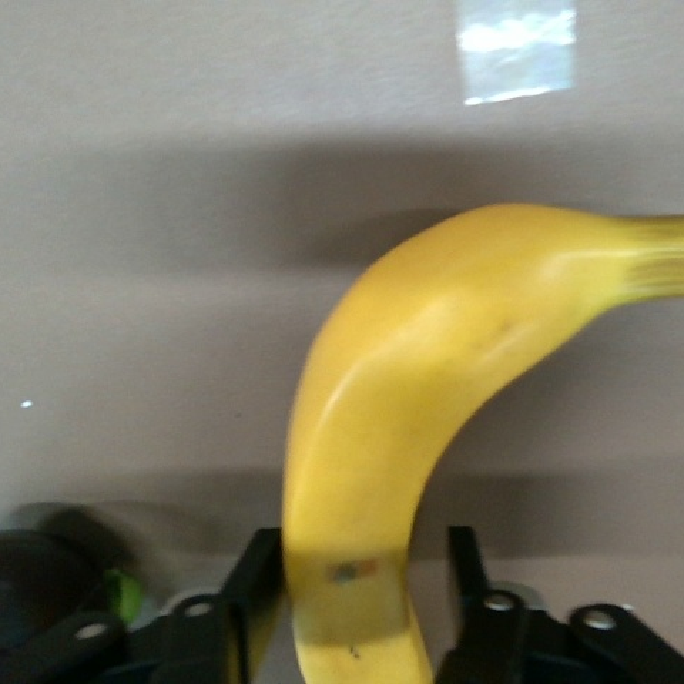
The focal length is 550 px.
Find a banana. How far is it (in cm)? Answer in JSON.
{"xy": [476, 298], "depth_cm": 10.5}
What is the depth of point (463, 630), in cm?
10.5
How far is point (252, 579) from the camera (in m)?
0.131
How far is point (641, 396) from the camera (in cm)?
14.8
